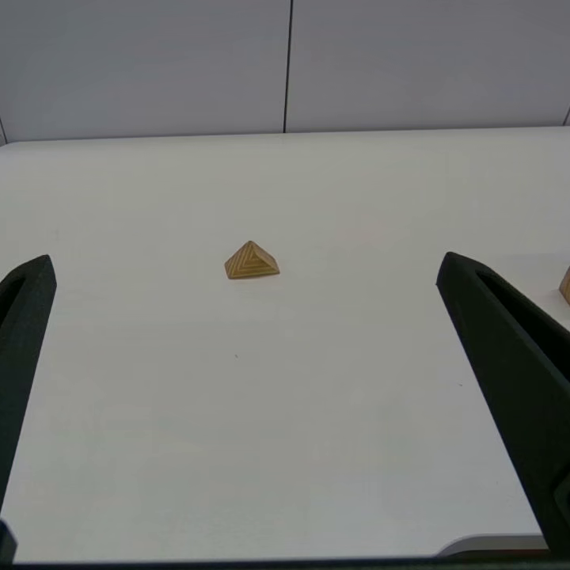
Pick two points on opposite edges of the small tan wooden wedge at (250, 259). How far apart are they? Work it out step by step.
Real span ≈ 4.4 cm
Edges: (225, 262), (273, 257)
Apparent span = sqrt((273 - 225)^2 + (262 - 257)^2) = 48 px
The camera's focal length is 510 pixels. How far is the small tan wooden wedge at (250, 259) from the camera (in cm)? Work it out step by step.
Distance from the camera = focal length * real span / apparent span = 510 * 4.4 / 48 = 46.8 cm
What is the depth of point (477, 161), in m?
0.633
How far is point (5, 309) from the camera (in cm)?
10.1
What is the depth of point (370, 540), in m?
0.282
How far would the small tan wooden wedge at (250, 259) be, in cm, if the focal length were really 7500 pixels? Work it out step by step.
Distance from the camera = focal length * real span / apparent span = 7500 * 4.4 / 48 = 687.5 cm
